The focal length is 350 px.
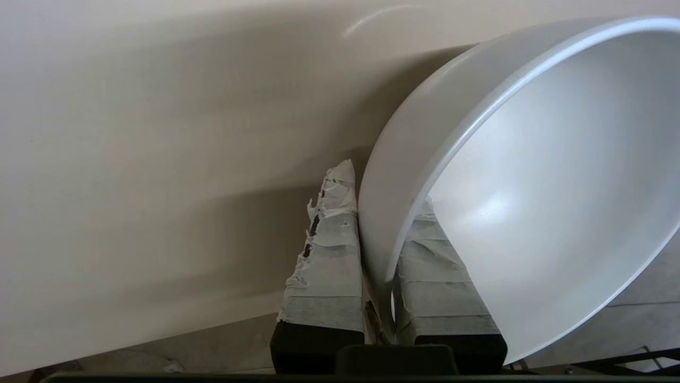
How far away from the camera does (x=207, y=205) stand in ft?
0.515

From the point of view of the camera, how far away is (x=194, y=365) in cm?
149.7

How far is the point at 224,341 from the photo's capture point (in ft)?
4.807

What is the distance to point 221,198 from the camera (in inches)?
6.20
